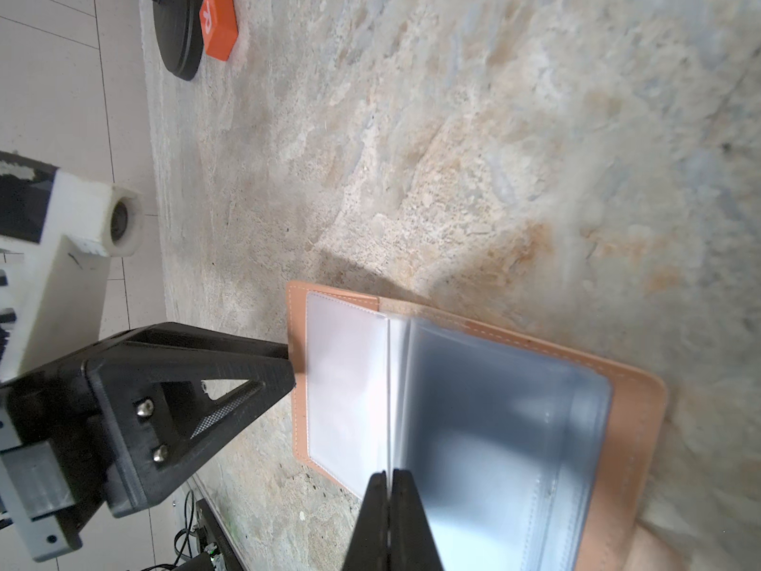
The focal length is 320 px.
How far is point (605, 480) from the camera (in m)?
0.09
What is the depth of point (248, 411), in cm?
17.3
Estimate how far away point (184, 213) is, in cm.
38.9
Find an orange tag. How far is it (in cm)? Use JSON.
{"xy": [217, 24], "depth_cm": 23.0}
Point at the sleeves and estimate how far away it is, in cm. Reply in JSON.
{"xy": [494, 405], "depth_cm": 10.6}
